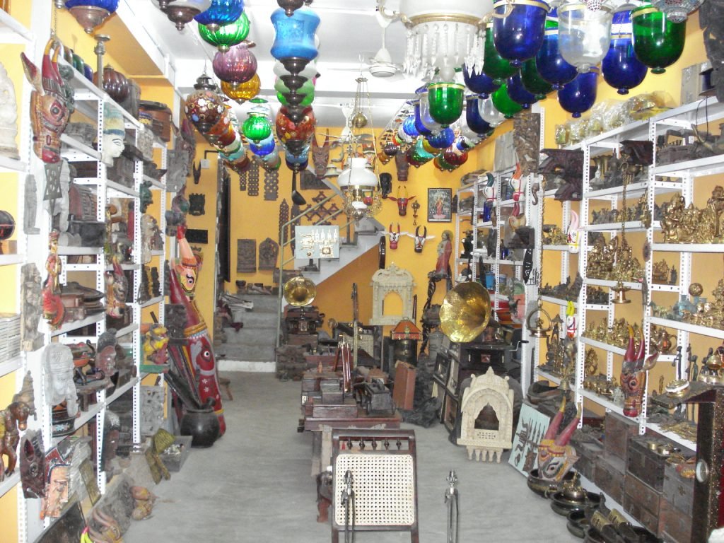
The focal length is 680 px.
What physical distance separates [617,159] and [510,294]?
2768mm

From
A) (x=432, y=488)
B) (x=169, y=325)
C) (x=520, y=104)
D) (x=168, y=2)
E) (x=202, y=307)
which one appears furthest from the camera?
(x=202, y=307)

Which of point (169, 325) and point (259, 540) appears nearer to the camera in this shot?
point (259, 540)

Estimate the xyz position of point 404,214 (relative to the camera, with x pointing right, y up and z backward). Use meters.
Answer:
(0.65, 0.86, -10.38)

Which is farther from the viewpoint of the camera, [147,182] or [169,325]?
[169,325]

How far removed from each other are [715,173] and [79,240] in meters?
3.87

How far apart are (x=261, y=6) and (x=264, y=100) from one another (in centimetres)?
75

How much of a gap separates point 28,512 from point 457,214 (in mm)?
7841

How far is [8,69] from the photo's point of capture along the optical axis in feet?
10.1

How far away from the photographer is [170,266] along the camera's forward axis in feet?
21.8

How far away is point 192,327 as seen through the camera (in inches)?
257

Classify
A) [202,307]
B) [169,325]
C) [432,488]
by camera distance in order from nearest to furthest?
[432,488] < [169,325] < [202,307]

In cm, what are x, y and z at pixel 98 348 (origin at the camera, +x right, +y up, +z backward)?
(-162, -47, -419)

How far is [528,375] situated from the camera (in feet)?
22.0

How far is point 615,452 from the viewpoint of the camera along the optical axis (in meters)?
4.75

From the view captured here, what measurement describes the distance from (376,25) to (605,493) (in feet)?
13.1

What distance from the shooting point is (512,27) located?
8.09ft

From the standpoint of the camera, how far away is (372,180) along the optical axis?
18.7 ft

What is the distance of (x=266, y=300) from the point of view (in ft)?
37.4

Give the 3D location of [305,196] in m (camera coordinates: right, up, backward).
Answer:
(-1.00, 1.31, -12.01)

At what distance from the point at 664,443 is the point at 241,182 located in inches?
362

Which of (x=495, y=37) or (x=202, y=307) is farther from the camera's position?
(x=202, y=307)

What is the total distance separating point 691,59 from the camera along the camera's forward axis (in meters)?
4.68
